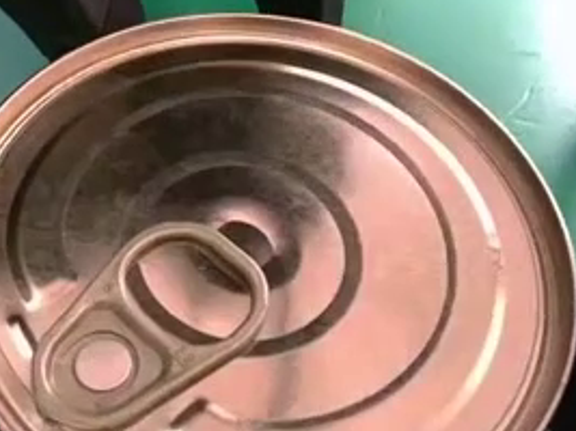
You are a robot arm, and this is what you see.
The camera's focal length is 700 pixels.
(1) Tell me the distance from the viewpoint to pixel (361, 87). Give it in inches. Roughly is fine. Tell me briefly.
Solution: The depth is 4 in.
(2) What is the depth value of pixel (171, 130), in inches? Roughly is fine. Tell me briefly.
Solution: Maybe 4 in.
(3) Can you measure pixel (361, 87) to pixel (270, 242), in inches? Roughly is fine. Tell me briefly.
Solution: I'd say 1 in.
